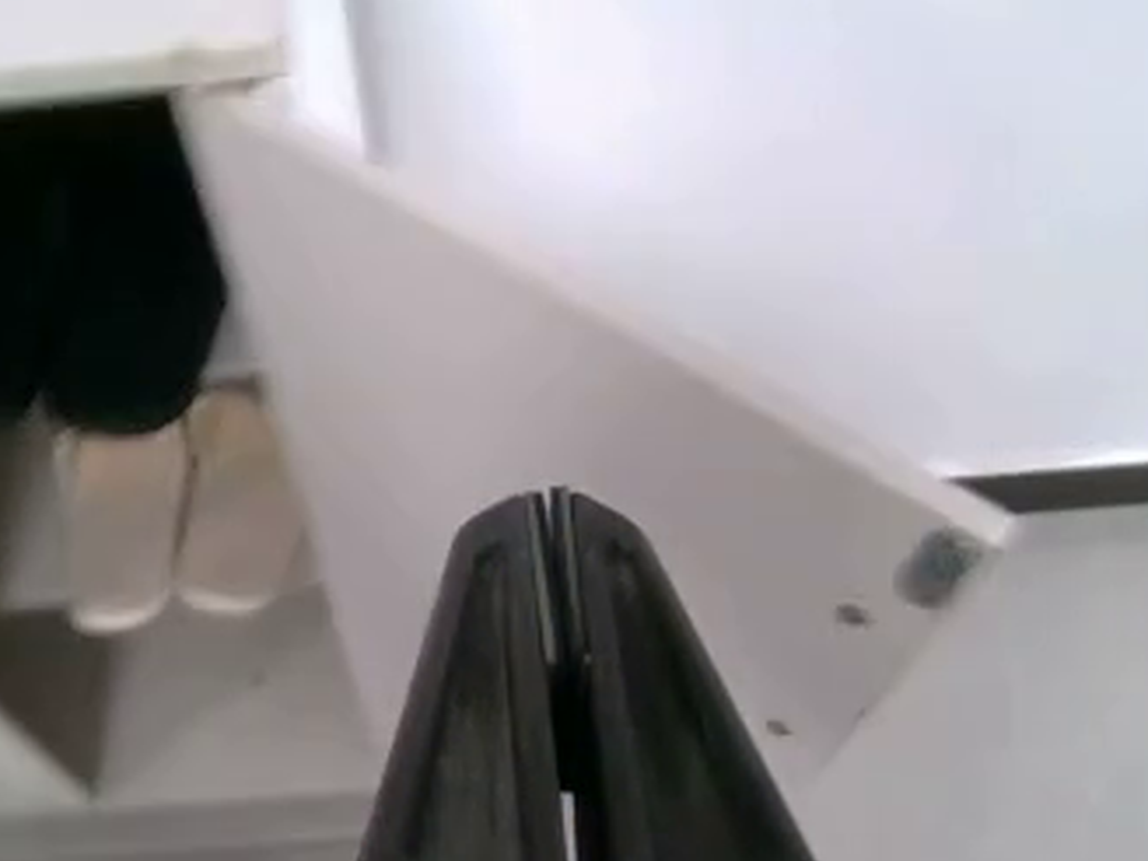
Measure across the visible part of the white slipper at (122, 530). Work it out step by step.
True span ≈ 8.4 cm
Edge pixels: (69, 535), (177, 525)
Span in pixels = √((177 − 69)² + (535 − 525)²) = 108 px
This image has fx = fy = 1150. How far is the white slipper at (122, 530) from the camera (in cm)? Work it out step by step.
Depth = focal length × true span ÷ span in pixels = 1150 × 8.4 ÷ 108 = 89.4 cm
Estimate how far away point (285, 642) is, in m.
1.10
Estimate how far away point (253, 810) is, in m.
1.06
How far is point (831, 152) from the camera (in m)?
0.81
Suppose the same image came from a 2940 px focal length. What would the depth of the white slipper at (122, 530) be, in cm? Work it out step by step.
Depth = focal length × true span ÷ span in pixels = 2940 × 8.4 ÷ 108 = 228.7 cm
